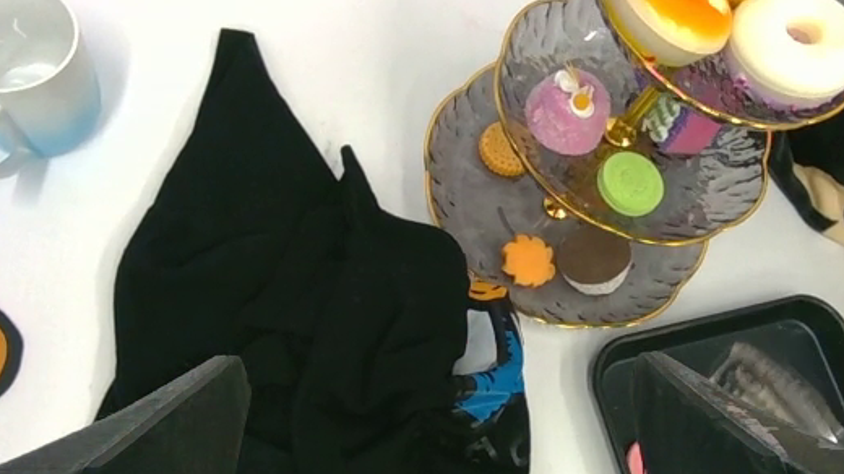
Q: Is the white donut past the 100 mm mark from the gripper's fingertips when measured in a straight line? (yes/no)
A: Yes
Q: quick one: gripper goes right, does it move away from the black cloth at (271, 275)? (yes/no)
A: Yes
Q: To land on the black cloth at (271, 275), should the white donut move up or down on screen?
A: down
